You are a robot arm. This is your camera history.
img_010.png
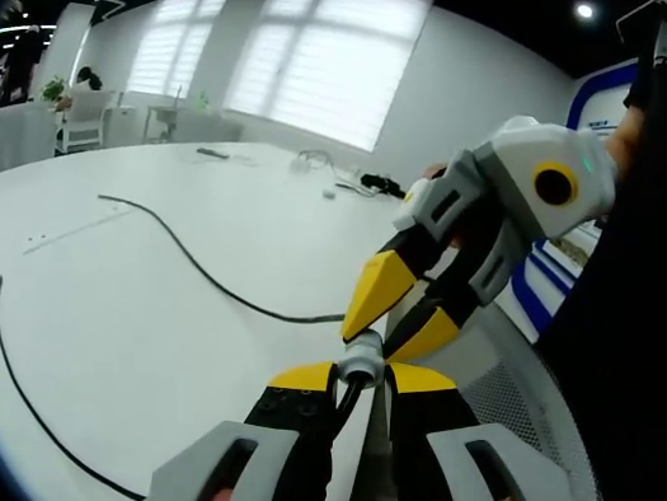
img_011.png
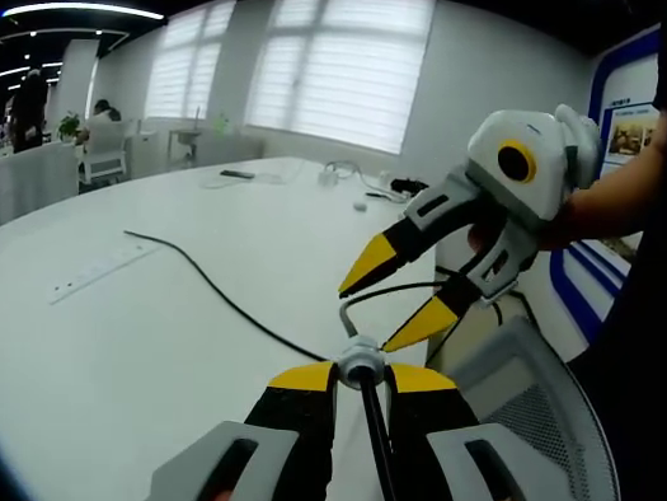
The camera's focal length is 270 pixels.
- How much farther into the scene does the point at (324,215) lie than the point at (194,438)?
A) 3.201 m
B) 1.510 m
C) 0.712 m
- C
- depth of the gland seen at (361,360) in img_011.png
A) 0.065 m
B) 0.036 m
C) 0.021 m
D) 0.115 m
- D
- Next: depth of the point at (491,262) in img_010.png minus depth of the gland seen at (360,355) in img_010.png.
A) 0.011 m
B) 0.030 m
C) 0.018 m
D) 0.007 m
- B
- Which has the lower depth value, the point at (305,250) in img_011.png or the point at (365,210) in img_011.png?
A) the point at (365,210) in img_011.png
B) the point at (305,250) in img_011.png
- B
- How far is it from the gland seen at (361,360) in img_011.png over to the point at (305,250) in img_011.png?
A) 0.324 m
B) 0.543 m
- B
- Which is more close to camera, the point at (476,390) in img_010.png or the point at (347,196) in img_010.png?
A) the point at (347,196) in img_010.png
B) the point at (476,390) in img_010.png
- B
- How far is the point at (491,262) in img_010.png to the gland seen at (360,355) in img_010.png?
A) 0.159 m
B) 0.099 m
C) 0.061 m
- B
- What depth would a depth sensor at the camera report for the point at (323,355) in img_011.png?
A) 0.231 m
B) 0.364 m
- B
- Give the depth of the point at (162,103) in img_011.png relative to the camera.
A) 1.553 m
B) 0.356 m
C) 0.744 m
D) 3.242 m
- D
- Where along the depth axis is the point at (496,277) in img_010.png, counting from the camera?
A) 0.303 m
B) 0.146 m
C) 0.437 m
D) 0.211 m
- B
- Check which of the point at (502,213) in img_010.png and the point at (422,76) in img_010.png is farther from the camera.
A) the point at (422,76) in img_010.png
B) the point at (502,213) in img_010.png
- A
